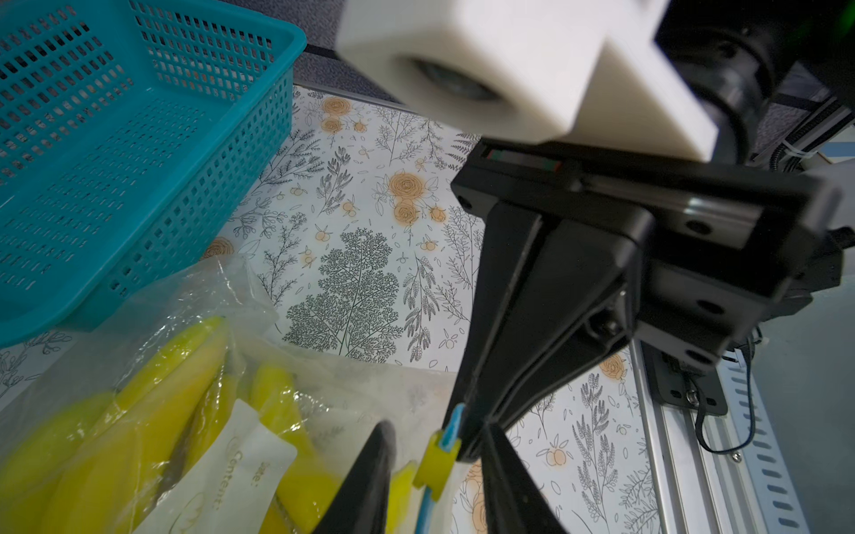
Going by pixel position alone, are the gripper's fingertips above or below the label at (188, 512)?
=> Above.
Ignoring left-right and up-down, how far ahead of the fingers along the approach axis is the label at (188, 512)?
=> Approximately 0.9 inches.
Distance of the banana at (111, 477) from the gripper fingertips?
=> Approximately 7.6 inches.
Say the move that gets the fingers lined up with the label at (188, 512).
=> 5.0 inches left and 3.5 inches down.
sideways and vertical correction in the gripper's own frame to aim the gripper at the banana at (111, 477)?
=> 6.8 inches left and 3.2 inches down.
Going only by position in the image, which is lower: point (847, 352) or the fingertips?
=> The fingertips.
